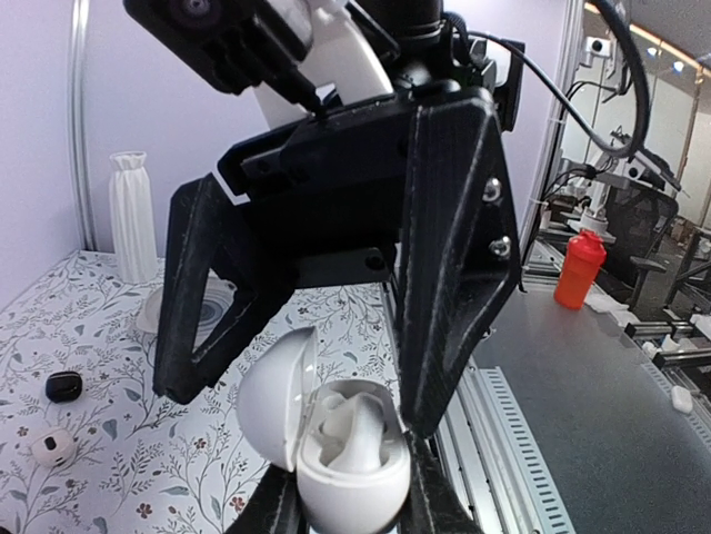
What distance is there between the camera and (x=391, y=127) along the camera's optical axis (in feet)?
0.35

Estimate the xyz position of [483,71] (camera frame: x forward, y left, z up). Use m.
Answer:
(0.211, -0.084, 0.121)

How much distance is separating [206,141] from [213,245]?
0.66 metres

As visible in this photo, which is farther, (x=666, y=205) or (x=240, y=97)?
(x=666, y=205)

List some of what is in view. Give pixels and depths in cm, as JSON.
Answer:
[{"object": "white charging case", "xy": [353, 490], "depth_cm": 5.9}]

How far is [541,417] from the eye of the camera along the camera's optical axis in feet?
1.48

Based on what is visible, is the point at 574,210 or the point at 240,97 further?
the point at 574,210

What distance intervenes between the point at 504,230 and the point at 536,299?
763 millimetres

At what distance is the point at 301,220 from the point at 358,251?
0.03m

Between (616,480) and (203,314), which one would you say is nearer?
(616,480)

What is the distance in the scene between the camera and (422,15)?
14.9cm

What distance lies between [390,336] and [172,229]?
20.28 inches

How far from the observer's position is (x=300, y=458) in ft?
0.22

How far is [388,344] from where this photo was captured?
583 mm

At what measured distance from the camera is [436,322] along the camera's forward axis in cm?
7.3

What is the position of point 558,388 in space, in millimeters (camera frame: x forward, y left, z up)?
(507, -321, -198)

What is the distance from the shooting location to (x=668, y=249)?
11.221 ft

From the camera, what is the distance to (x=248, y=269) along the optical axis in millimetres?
146
